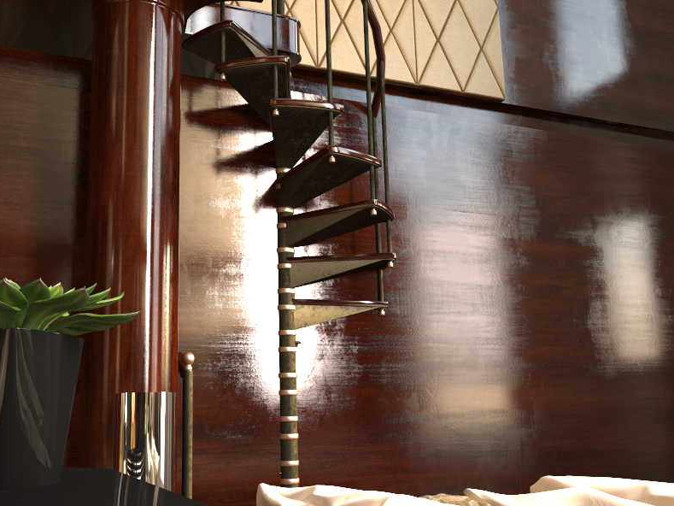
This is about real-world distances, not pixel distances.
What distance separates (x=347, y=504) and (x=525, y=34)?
4.44m

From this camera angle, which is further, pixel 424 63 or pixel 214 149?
pixel 424 63

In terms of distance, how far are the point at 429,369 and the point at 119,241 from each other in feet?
4.82

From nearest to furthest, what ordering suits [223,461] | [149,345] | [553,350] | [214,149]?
1. [149,345]
2. [223,461]
3. [214,149]
4. [553,350]

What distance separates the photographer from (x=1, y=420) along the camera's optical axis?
0.69 meters

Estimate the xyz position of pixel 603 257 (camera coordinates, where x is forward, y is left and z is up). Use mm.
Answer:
(3796, -1331, -24)

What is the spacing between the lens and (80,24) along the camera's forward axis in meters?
2.91

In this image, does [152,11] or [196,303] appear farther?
[196,303]

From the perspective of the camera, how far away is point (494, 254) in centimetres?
352

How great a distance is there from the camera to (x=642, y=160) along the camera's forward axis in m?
4.05

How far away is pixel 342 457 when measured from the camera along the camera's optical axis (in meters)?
3.00

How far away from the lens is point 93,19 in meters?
2.73

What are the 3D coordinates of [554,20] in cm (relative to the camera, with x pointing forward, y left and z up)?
(481, -138, 147)

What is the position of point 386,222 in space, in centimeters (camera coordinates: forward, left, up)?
(307, -20, 12)

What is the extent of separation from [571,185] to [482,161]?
54cm

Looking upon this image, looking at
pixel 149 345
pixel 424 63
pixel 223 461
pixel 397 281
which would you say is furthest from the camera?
pixel 424 63

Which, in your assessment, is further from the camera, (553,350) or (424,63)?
(424,63)

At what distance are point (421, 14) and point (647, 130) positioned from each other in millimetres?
1802

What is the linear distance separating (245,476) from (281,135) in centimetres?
130

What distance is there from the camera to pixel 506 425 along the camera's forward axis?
132 inches

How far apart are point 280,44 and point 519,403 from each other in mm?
1892

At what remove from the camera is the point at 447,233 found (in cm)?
343

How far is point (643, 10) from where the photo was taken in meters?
5.18
